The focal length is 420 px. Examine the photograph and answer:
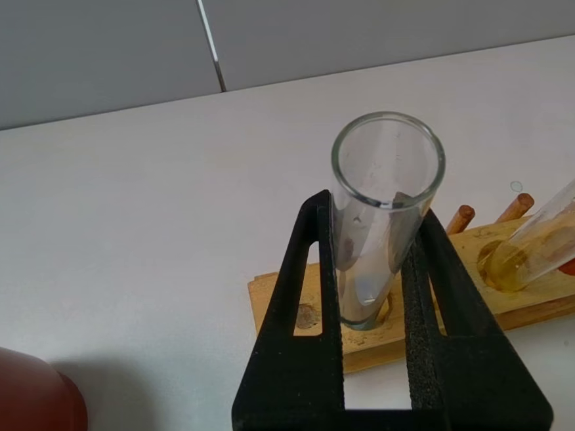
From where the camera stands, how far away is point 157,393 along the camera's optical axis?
23.9 cm

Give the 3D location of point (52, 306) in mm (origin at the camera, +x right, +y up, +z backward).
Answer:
(-141, -55, -267)

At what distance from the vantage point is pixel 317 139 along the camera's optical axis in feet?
1.018

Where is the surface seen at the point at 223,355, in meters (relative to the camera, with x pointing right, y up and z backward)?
(-0.036, -0.080, -0.246)

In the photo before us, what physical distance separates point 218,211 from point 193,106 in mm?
95

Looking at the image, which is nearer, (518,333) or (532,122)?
(518,333)

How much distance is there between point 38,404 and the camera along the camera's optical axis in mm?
190

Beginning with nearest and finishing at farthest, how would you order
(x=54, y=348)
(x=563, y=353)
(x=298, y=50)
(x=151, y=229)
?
(x=563, y=353)
(x=54, y=348)
(x=151, y=229)
(x=298, y=50)

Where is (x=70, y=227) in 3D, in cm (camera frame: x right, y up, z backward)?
(-14.2, -0.8, -29.1)

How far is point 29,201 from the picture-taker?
0.304 metres

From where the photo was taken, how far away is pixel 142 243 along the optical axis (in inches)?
11.13

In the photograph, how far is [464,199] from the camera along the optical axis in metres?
0.280

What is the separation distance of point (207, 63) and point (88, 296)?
6.88 inches

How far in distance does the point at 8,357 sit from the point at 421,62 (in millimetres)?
330

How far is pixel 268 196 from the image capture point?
0.292 m

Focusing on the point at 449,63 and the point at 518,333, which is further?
the point at 449,63

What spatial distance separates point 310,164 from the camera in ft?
0.987

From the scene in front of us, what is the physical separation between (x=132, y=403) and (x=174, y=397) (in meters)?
0.023

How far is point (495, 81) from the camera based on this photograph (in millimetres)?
325

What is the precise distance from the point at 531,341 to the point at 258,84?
0.857ft

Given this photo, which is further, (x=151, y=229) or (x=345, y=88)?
(x=345, y=88)

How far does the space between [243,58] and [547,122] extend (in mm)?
232

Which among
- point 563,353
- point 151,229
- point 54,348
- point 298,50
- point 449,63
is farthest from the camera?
point 449,63
